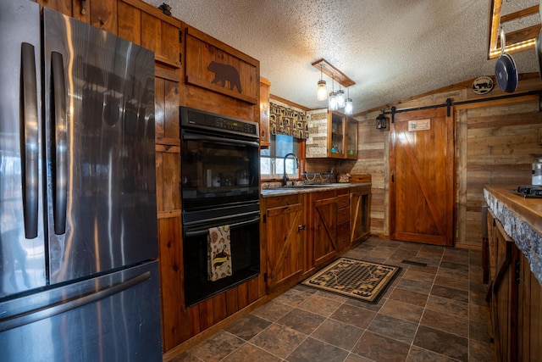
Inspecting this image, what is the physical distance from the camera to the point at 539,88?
141 inches

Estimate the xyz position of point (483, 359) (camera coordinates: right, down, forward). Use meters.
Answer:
(1.30, 1.09, 1.65)

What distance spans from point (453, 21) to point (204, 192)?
2.66 m

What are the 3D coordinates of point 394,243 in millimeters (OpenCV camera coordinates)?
(1995, 1014, 4363)

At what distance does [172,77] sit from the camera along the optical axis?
1686 mm

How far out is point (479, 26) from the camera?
255cm

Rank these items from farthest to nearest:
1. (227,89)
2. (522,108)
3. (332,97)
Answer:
(522,108), (332,97), (227,89)

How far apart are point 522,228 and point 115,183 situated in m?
1.50

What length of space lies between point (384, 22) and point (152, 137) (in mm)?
2165

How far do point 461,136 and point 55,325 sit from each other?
4.92 metres

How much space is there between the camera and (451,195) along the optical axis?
161 inches

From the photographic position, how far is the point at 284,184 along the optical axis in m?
3.77

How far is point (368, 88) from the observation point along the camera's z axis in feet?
12.4

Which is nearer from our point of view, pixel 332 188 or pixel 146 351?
pixel 146 351

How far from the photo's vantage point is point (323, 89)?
108 inches

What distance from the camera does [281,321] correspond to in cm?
213

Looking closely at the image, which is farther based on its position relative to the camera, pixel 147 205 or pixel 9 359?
pixel 147 205

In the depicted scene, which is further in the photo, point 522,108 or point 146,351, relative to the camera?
point 522,108

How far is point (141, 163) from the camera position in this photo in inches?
50.6

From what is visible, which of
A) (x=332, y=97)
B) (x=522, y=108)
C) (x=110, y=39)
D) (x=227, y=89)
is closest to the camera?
(x=110, y=39)

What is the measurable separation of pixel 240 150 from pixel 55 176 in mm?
1297

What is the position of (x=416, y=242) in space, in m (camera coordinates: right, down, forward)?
(2.36, 1.01, 4.38)

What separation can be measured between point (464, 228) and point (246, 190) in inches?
146
